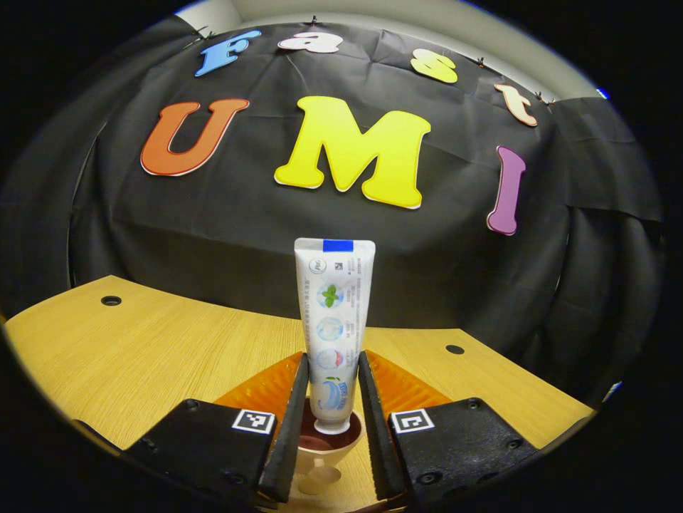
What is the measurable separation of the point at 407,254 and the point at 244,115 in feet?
1.83

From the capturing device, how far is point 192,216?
424 mm

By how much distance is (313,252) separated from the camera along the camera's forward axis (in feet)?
0.34

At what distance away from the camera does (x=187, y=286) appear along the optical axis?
17.25 inches

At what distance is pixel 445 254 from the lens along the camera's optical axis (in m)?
0.54

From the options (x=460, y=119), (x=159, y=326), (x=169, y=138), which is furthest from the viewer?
(x=460, y=119)

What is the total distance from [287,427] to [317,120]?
58.6 cm

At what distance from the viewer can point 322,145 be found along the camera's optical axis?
0.46 meters

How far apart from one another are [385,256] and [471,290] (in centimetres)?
30.5

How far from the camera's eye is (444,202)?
0.52 meters

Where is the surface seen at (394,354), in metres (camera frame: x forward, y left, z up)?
(0.396, -0.104, -0.214)

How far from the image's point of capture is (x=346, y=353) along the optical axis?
115mm

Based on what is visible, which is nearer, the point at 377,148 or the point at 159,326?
the point at 159,326

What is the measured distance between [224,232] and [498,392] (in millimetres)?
656

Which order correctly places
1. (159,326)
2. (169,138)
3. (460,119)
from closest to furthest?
(159,326) < (169,138) < (460,119)

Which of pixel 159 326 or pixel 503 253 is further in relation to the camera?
pixel 503 253

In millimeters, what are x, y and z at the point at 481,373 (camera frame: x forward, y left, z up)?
(330, -279, -260)

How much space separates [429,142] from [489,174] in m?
0.21

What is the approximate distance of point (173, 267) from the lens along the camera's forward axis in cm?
42.6

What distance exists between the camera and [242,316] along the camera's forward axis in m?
0.43

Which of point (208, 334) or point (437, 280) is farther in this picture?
point (437, 280)

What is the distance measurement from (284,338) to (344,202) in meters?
0.34

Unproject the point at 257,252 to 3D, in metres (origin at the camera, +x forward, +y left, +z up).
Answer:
(0.462, 0.180, 0.010)
